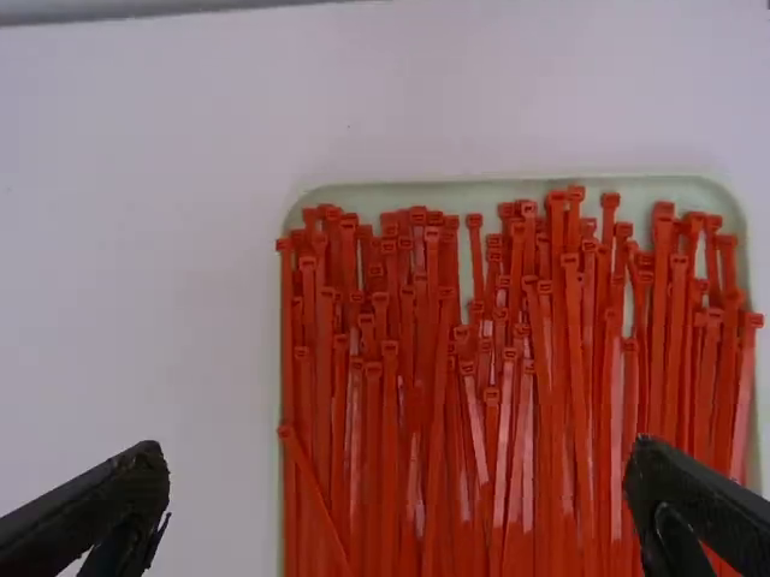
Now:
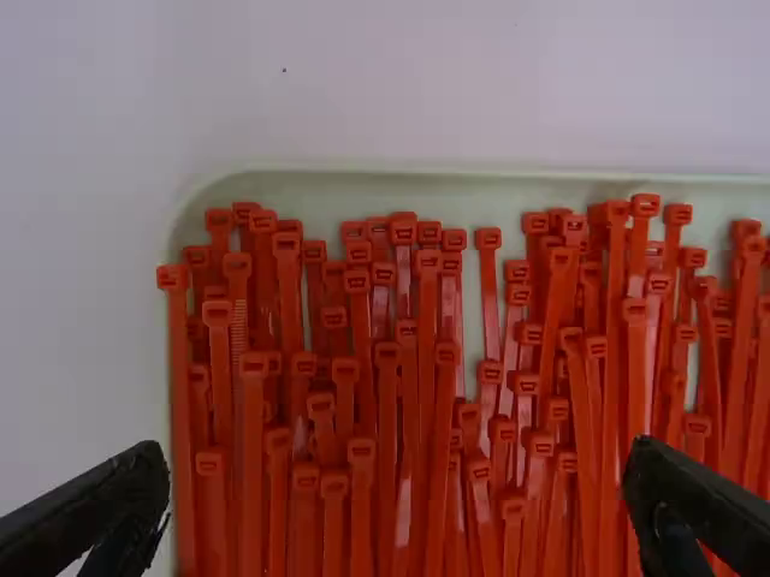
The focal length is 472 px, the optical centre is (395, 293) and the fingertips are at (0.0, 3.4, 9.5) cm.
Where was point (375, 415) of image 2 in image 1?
[400, 329]
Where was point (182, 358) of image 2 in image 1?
[288, 293]
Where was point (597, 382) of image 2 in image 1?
[548, 311]
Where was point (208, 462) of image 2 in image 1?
[301, 351]
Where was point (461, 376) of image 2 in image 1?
[457, 308]
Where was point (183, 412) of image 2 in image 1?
[288, 324]
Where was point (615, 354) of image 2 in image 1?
[559, 292]
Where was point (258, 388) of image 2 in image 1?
[329, 308]
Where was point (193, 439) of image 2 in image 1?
[293, 338]
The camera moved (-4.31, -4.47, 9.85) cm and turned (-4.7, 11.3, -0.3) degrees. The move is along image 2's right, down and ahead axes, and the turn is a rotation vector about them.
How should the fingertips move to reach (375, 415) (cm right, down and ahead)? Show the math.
Same point in image 1: (400, 329)
Lens distortion: small
Corrected for the turn = (400, 329) rotated by (4.7, -11.3, 0.3) degrees = (306, 290)
Parallax in y = 290 - 415 = -125 px
Pixels from centre = 290 - 293 = -3 px
Depth = (focal length * move down - pixels from centre * move ahead) / parallax = (472 * (-4.47) - (-3) * 9.85) / (-125) = (-2109.84 - (-29.55)) / (-125) = -2080.29 / (-125) = 16.6 cm
Right of the camera = (x - centre x) * depth / focal length = (375 - 395) * 16.6 / 472 = -0.7 cm
Down from the camera = (y - centre y) * depth / focal length = (415 - 293) * 16.6 / 472 = 4.3 cm
Offset = (right, down, depth) - fingertips = (-0.7, 4.3, 16.6) - (0.0, 3.4, 9.5) = (-0.7, 0.9, 7.1) cm
Would closing now pinch that exact spot? no
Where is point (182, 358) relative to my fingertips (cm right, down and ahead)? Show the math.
Same point in image 1: (288, 293)
Lens distortion: small
Corrected for the turn = (288, 293) rotated by (4.7, -11.3, 0.3) degrees = (184, 252)
Parallax in y = 252 - 358 = -106 px
Pixels from centre = 252 - 293 = -41 px
Depth = (focal length * move down - pixels from centre * move ahead) / parallax = (472 * (-4.47) - (-41) * 9.85) / (-106) = (-2109.84 - (-403.85)) / (-106) = -1705.99 / (-106) = 16.1 cm
Right of the camera = (x - centre x) * depth / focal length = (182 - 395) * 16.1 / 472 = -7.3 cm
Down from the camera = (y - centre y) * depth / focal length = (358 - 293) * 16.1 / 472 = 2.2 cm
Offset = (right, down, depth) - fingertips = (-7.3, 2.2, 16.1) - (0.0, 3.4, 9.5) = (-7.3, -1.2, 6.6) cm
Would closing now pinch that exact spot? no
